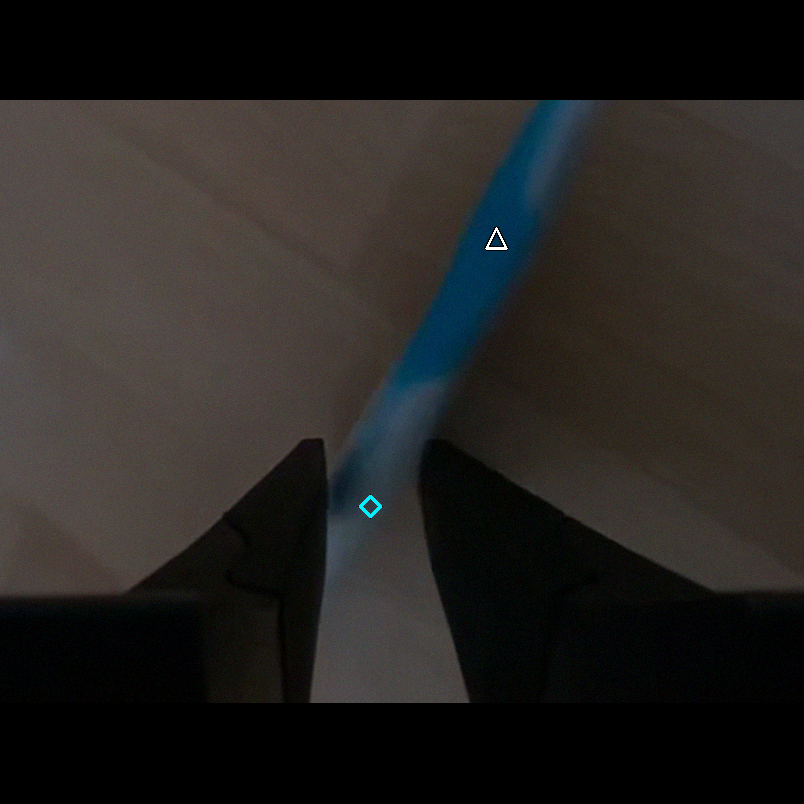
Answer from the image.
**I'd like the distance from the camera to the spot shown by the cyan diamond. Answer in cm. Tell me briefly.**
It's roughly 11.6 centimeters from the lens.

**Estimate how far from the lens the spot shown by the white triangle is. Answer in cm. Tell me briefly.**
I'd estimate 9.4 centimeters.

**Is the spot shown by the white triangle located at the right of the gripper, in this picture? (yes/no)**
Yes.

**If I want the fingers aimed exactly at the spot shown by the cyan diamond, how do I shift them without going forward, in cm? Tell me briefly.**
Approximately 0.2 centimeters to the left and 1.1 centimeters down.

